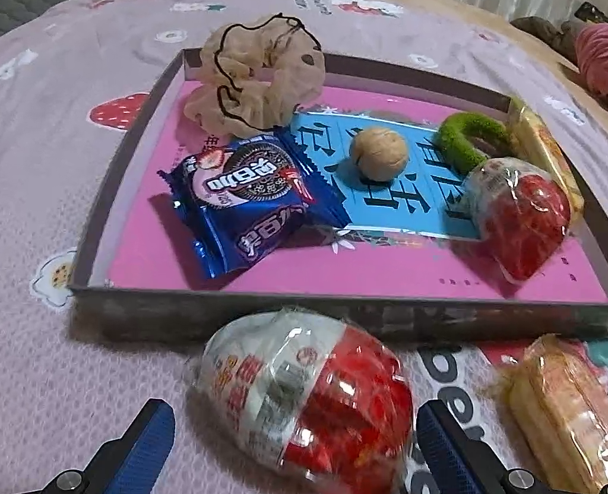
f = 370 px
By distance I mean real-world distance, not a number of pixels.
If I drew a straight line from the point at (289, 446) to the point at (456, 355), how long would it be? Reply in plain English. I get 0.095 m.
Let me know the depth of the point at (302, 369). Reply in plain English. 0.094 m from the camera.
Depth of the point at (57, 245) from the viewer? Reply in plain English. The depth is 0.157 m.
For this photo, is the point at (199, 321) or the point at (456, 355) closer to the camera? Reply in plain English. The point at (199, 321), by the look of it.
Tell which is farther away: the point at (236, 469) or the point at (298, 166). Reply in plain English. The point at (298, 166) is further away.
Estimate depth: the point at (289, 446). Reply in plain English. Approximately 0.089 m.
